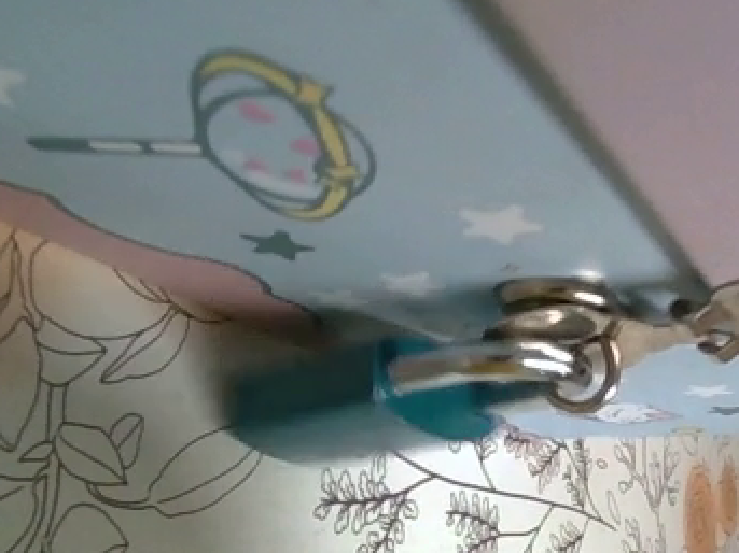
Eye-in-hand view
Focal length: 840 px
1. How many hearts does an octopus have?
Three hearts
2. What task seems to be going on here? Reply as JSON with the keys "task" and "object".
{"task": "locking or unlocking", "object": "padlock"}
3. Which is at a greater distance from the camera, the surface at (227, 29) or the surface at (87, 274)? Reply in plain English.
Farther: the surface at (87, 274)
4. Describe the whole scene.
This is a close-up of a pale blue and pink surface printed with stars and cartoon drawings, with shiny silver metal fittings on it. A teal item with a curved metal loop hangs from the fittings. Behind it is a pale surface covered in line drawings of leaves and branches.
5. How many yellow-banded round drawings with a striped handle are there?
Just one
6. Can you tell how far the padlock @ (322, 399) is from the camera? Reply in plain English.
About 0.096 m from the camera.
